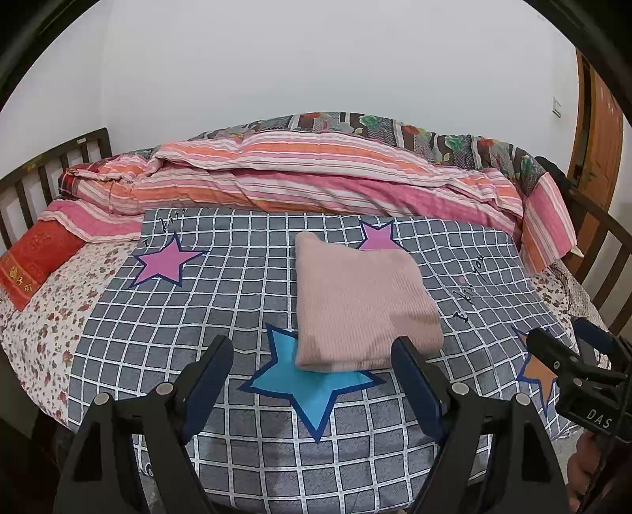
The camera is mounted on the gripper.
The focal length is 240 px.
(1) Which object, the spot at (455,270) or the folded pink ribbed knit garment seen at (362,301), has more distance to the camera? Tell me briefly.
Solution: The spot at (455,270), I'd say.
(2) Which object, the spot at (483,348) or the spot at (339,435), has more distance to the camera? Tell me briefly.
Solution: The spot at (483,348), I'd say.
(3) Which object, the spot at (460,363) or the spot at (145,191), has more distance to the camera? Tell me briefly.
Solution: The spot at (145,191), I'd say.
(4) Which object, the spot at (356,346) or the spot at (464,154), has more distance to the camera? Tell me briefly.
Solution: The spot at (464,154), I'd say.
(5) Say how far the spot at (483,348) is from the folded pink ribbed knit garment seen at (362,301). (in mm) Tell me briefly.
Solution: I get 215 millimetres.
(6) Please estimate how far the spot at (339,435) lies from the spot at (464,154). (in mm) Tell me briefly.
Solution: About 785 millimetres.
